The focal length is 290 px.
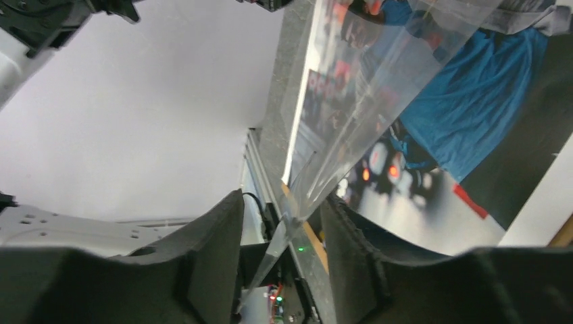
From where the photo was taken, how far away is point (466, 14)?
162mm

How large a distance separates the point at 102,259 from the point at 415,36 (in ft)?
0.716

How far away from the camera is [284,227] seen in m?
0.441

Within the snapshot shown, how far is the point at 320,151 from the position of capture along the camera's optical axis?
32.9 cm

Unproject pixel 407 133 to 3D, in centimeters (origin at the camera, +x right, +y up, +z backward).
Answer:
(8.6, 2.1, -20.5)

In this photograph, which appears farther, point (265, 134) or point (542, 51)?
point (265, 134)

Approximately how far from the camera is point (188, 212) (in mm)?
760

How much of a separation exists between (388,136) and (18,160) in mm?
667

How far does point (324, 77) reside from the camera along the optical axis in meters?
0.320

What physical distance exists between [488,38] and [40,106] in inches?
25.07

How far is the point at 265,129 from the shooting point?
21.22 inches

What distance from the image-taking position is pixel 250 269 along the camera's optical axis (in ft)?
1.333

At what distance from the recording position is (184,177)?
687mm

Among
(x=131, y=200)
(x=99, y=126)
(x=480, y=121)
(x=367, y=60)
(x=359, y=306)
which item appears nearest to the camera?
(x=359, y=306)

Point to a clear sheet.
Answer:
(365, 88)

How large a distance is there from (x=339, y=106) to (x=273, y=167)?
0.220 metres

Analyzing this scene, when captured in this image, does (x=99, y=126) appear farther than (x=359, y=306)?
Yes

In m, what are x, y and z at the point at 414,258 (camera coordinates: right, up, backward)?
(0.028, -0.021, -0.063)
